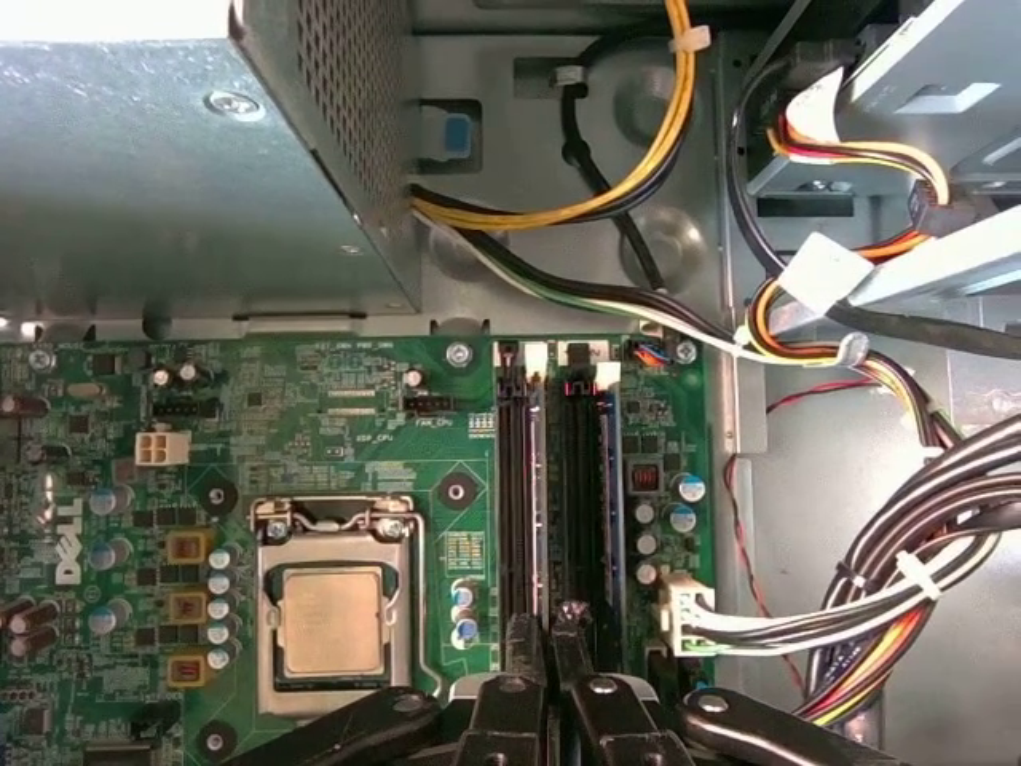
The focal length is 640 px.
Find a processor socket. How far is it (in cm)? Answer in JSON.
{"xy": [332, 619], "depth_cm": 19.1}
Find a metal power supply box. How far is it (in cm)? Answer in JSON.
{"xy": [160, 177], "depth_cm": 9.6}
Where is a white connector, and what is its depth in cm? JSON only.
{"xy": [678, 615], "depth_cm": 17.6}
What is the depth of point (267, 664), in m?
0.190
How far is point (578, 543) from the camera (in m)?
0.187
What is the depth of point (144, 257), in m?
0.139
